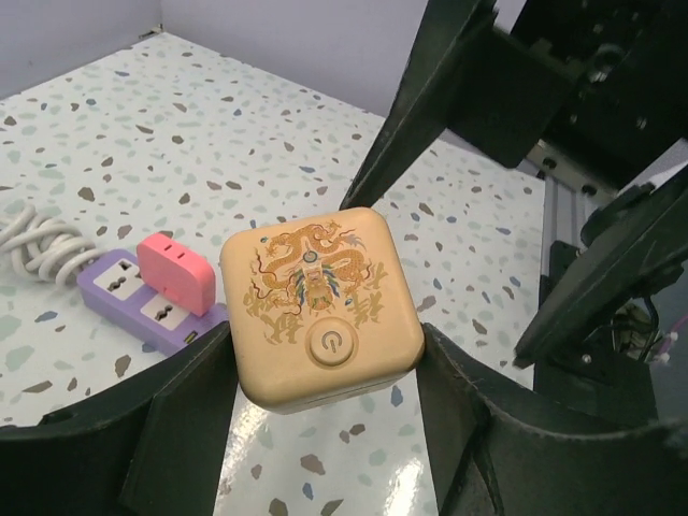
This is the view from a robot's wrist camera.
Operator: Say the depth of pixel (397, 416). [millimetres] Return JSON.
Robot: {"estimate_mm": 358}
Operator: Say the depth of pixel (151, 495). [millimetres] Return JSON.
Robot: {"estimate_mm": 80}
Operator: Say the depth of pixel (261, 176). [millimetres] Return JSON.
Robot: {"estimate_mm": 529}
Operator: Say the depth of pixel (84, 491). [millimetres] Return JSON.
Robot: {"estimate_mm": 60}
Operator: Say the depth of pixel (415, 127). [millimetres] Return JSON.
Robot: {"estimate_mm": 153}
